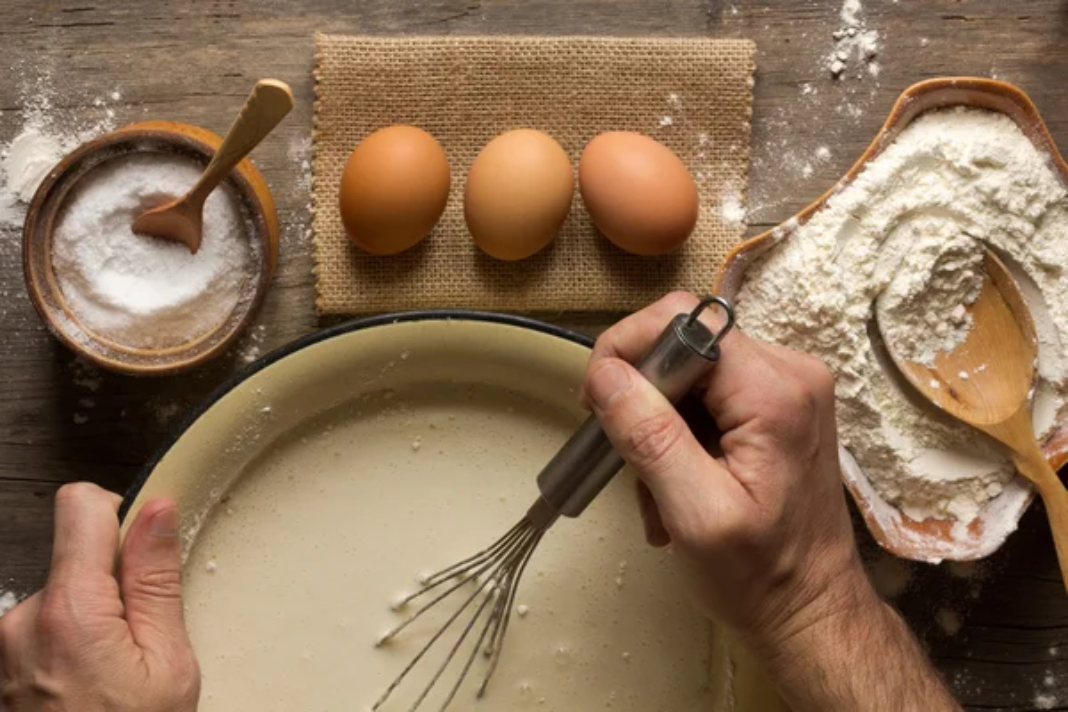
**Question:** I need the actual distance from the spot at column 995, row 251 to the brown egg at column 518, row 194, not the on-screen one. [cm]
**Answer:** Just about 20.7 cm.

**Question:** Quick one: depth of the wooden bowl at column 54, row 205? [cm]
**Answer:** That's 68.2 cm.

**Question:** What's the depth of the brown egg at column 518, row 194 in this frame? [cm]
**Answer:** 68.5 cm.

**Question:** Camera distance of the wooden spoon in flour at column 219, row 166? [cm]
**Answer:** Looks like 65.5 cm.

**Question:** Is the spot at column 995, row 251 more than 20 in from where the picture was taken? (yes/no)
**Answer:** Yes

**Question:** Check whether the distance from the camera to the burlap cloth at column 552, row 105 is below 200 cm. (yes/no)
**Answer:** Yes

